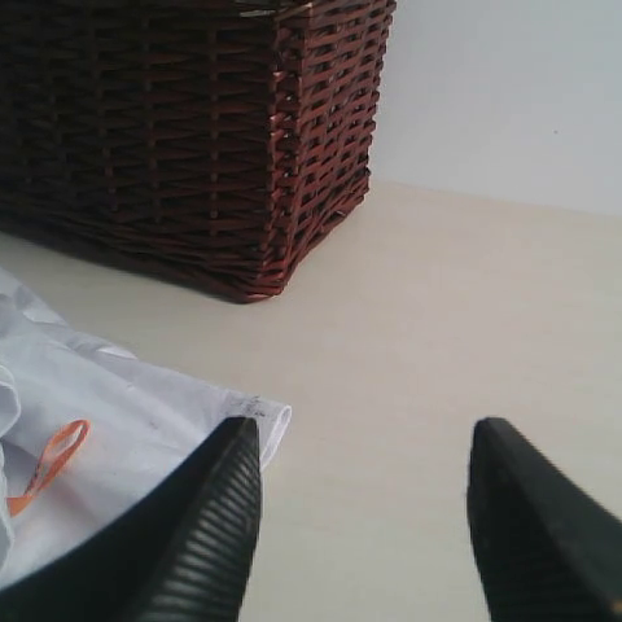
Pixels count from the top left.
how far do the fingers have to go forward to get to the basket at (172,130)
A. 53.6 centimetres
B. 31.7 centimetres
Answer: B
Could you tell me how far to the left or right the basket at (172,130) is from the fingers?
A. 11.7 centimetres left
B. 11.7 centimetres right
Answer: A
